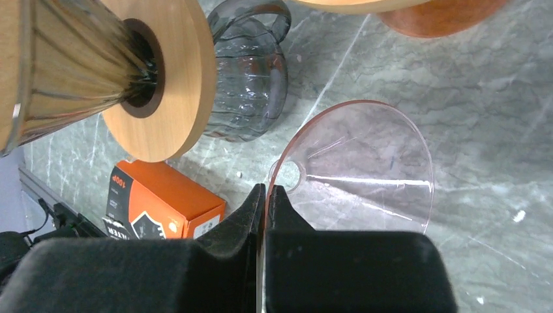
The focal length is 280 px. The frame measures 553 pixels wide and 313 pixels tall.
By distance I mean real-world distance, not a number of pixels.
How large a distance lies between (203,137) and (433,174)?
0.745 feet

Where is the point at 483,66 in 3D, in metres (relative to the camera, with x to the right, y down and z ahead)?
(0.123, -0.054, 0.171)

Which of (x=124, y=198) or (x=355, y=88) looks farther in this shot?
(x=124, y=198)

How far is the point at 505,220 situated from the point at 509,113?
0.069 metres

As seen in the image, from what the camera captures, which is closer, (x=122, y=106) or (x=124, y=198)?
(x=122, y=106)

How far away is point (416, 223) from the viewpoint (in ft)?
0.691

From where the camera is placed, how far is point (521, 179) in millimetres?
172

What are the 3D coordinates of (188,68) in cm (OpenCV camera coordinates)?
(-5.1, -4.7, 15.4)

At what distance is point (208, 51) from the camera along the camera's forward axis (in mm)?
152

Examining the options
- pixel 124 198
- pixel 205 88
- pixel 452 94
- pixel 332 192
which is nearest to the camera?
pixel 205 88

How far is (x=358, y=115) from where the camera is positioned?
0.216 metres

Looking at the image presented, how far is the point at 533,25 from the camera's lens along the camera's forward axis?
0.511ft

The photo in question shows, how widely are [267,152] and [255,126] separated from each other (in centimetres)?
4.1

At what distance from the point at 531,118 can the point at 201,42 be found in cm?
19.3

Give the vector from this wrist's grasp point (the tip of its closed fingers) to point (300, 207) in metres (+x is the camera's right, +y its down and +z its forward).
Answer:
(0.023, 0.029, 0.111)

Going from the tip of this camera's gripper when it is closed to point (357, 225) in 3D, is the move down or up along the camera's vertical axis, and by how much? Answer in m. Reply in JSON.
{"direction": "down", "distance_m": 0.040}

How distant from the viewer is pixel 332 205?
9.60 inches

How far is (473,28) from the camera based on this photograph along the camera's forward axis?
0.557ft

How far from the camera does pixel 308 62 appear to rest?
231mm

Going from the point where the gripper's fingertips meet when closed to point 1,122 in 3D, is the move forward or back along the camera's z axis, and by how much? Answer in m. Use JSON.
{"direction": "back", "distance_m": 0.040}

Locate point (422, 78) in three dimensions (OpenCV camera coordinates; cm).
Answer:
(9.5, -5.2, 18.9)

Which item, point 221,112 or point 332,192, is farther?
point 332,192

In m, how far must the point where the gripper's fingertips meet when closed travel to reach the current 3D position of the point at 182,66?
0.084

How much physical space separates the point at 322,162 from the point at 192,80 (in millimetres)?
129

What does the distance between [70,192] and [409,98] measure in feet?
2.052

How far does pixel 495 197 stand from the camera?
0.181m

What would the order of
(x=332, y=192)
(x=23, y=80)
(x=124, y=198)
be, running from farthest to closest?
(x=124, y=198) → (x=332, y=192) → (x=23, y=80)
